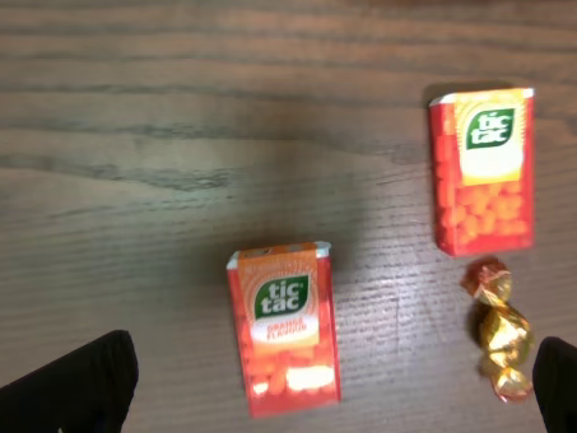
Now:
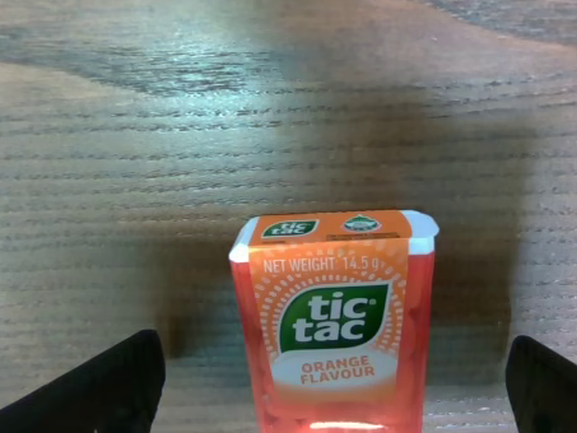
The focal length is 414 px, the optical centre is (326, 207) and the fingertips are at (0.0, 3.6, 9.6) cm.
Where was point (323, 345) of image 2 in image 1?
[277, 313]
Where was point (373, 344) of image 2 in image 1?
[304, 311]
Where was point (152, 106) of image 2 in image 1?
[183, 196]
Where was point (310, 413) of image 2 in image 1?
[274, 358]
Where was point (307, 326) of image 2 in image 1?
[268, 303]
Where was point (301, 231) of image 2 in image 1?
[263, 252]
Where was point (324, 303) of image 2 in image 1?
[276, 288]
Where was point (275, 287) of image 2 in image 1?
[251, 281]
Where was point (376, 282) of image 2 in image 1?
[302, 274]
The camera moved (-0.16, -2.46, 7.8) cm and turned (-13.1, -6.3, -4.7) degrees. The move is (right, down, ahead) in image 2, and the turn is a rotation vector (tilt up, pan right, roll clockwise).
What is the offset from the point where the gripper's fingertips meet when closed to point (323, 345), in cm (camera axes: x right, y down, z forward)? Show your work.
Match in image 1: (277, 313)
Lens distortion: small
Corrected for the turn = (277, 313) rotated by (13.1, 6.3, 4.7) degrees = (319, 213)
Parallax in y = 213 - 345 = -132 px
Pixels from centre = 213 - 207 = 6 px
Depth = (focal length · move down - pixels from centre · move ahead) / parallax = (414 · (-2.46) - 6 · 7.8) / (-132) = (-1018.44 - 46.8) / (-132) = -1065.24 / (-132) = 8.1 cm
Right of the camera = (x - centre x) · depth / focal length = (323 - 326) · 8.1 / 414 = -0.1 cm
Down from the camera = (y - centre y) · depth / focal length = (345 - 207) · 8.1 / 414 = 2.7 cm
From the fingertips = (right, down, depth) - fingertips = (-0.1, 2.7, 8.1) - (0.0, 3.6, 9.6) = (-0.1, -0.9, -1.5) cm
Is that point where the fingertips would close? maybe
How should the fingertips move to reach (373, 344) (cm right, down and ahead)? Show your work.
Match in image 1: (304, 311)
Lens distortion: small
Corrected for the turn = (304, 311) rotated by (13.1, 6.3, 4.7) degrees = (345, 214)
Parallax in y = 214 - 344 = -130 px
Pixels from centre = 214 - 207 = 7 px
Depth = (focal length · move down - pixels from centre · move ahead) / parallax = (414 · (-2.46) - 7 · 7.8) / (-130) = (-1018.44 - 54.6) / (-130) = -1073.04 / (-130) = 8.3 cm
Right of the camera = (x - centre x) · depth / focal length = (373 - 326) · 8.3 / 414 = 0.9 cm
Down from the camera = (y - centre y) · depth / focal length = (344 - 207) · 8.3 / 414 = 2.7 cm
From the fingertips = (right, down, depth) - fingertips = (0.9, 2.7, 8.3) - (0.0, 3.6, 9.6) = (0.9, -0.9, -1.3) cm
Is that point where the fingertips would close? maybe
